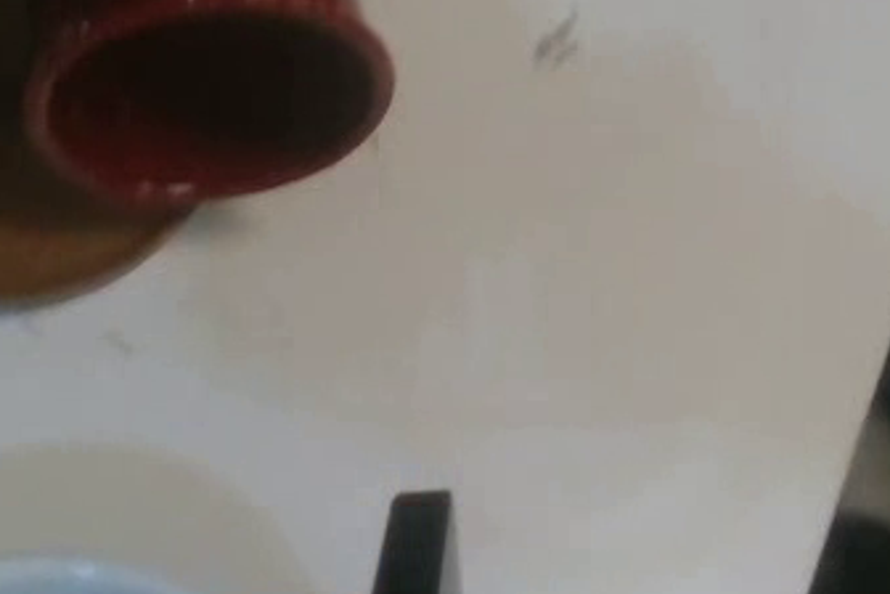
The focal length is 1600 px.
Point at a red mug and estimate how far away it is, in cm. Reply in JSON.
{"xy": [207, 59], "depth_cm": 49.4}
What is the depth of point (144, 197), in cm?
46.5
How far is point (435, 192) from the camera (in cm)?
54.4
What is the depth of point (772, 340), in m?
0.561
